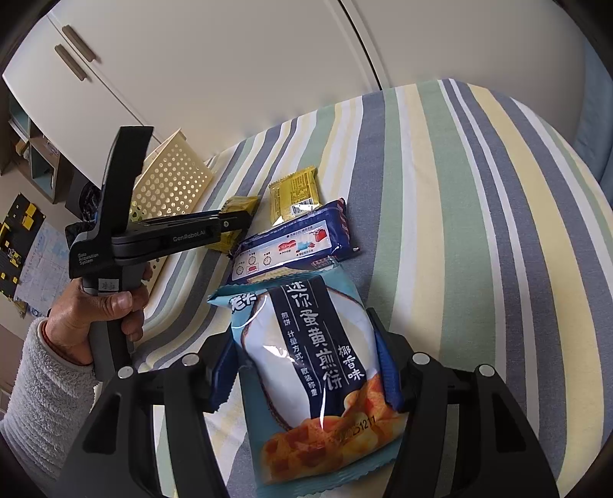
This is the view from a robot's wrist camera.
Depth reading at the spot at pixel (200,318)?
Answer:
About 210 millimeters from the camera.
What's the camera's distance to the spot at pixel (307,191)?
Answer:
It's about 214 millimeters away.
Relative to the camera, is the spot at pixel (300,132) nearer than the spot at pixel (120,175)? Write 1 for yes and 0 for no.
Answer:
0
Which has the larger depth value, the spot at pixel (270,260) or the spot at pixel (364,335)?
Answer:
The spot at pixel (270,260), it's more distant.
How far away from the viewer does the spot at pixel (117,362) sit?
Answer:
Looks like 137 millimeters.
how far the spot at pixel (270,260) from the spot at pixel (200,318)
Answer:
Just about 101 millimeters.
